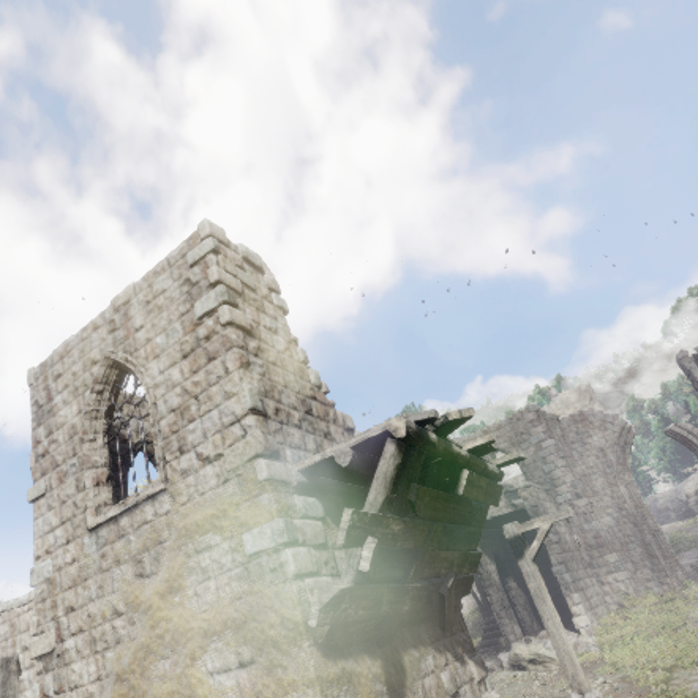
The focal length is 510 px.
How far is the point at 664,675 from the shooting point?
44.0 feet

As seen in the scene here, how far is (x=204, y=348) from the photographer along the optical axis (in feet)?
27.7

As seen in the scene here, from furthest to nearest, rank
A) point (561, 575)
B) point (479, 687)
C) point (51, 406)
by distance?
point (561, 575) > point (51, 406) > point (479, 687)

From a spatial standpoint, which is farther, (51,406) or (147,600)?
(51,406)

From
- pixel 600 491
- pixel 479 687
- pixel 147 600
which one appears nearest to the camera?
pixel 147 600

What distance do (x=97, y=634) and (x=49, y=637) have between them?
50.9 inches

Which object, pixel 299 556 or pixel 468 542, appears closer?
pixel 299 556

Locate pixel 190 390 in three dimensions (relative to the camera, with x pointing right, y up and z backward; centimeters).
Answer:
(-272, -75, -830)

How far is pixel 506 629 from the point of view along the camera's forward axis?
2184 centimetres

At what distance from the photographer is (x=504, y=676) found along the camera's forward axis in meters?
18.7

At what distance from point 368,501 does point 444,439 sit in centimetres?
184

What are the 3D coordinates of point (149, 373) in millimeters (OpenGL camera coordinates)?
(-3717, -493, -8996)

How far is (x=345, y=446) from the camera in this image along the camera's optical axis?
23.8 ft

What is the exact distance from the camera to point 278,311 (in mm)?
10348

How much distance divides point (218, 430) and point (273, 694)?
3.74 meters

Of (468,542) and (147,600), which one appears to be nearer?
(147,600)

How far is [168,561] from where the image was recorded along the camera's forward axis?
7300mm

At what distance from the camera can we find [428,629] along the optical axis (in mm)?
8833

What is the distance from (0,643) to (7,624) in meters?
0.47

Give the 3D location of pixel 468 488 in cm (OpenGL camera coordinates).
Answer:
(205, -251, -890)

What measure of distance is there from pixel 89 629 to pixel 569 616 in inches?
970

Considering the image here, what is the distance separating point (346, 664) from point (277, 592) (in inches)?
52.3

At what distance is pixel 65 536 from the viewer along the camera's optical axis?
28.7 ft
